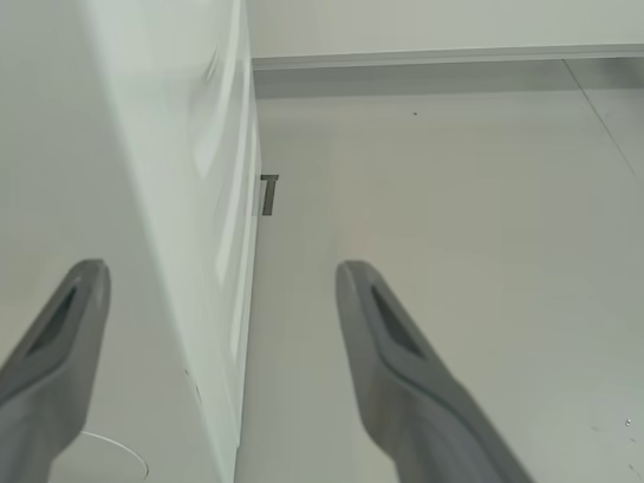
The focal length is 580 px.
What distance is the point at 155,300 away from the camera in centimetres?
27.1

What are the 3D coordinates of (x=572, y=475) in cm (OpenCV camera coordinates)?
(19.1, 18.2, 48.5)

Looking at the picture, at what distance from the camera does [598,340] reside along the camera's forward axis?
0.593m

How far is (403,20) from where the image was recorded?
828mm

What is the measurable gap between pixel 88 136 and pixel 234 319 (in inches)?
11.79

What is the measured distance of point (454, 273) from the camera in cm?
66.0

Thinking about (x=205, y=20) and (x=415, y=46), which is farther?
(x=415, y=46)

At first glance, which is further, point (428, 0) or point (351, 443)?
point (428, 0)

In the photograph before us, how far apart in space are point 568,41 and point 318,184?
0.387 meters

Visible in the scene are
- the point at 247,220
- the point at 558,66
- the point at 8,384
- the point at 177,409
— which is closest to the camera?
the point at 8,384

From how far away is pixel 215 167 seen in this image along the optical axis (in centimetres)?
41.0

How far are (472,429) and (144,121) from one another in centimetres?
19.7

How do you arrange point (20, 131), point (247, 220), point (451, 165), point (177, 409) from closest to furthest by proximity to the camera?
1. point (20, 131)
2. point (177, 409)
3. point (247, 220)
4. point (451, 165)

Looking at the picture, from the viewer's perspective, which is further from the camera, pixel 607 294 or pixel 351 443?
pixel 607 294

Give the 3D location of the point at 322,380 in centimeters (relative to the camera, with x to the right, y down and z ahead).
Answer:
(-0.1, 13.1, 55.0)

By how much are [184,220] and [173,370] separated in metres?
0.085

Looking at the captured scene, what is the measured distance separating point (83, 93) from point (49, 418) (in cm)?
15.4

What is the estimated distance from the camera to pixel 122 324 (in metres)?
0.282

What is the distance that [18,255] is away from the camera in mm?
245

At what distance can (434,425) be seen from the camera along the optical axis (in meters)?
0.079

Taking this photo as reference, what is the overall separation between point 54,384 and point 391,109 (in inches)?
34.56

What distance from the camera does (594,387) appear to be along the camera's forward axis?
0.552 metres

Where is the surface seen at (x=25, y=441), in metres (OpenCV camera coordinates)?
(-0.037, 0.025, 0.066)
